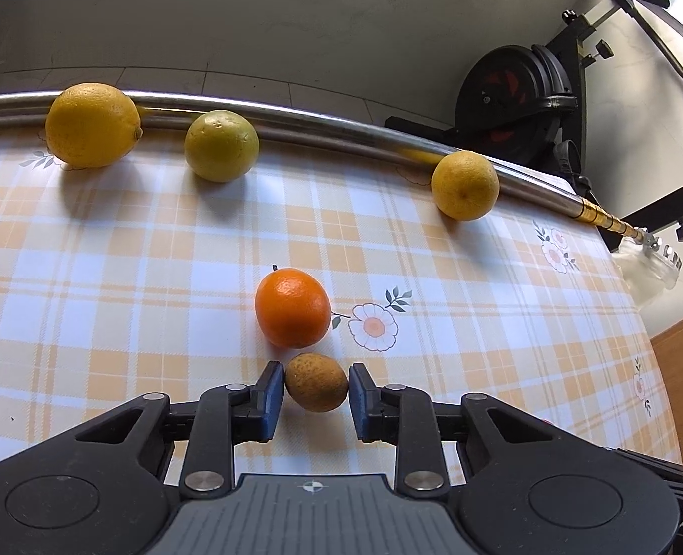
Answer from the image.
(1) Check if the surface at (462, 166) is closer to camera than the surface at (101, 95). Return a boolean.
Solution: False
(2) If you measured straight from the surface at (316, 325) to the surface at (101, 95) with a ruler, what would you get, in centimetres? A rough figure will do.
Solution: 18
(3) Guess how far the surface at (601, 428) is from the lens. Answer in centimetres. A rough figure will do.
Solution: 24
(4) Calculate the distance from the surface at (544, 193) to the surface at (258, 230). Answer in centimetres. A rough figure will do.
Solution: 32
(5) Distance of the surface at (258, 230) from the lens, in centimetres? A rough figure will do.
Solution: 22
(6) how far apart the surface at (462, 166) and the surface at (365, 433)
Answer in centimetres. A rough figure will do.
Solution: 22
